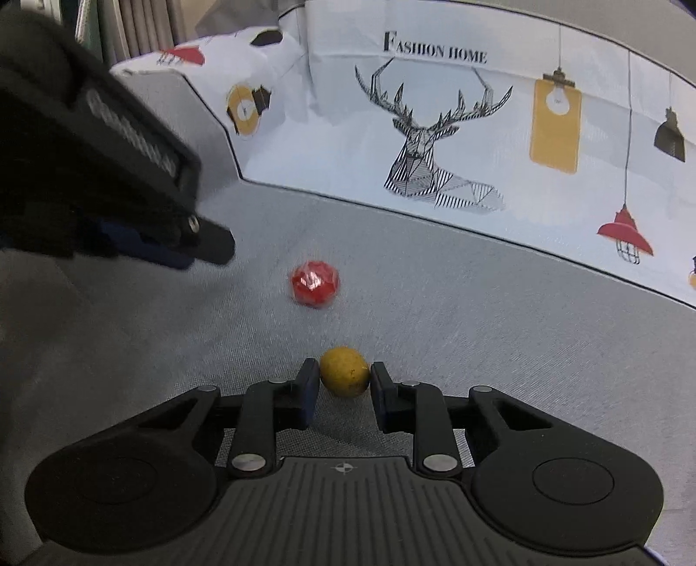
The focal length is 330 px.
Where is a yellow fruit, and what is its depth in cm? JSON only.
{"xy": [343, 370], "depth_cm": 13.9}
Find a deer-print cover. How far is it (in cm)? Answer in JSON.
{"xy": [435, 130], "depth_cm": 32.9}
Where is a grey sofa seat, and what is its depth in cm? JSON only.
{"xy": [435, 304], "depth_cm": 21.9}
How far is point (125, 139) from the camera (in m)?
0.05
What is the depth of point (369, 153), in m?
0.35
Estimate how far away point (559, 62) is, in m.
0.24
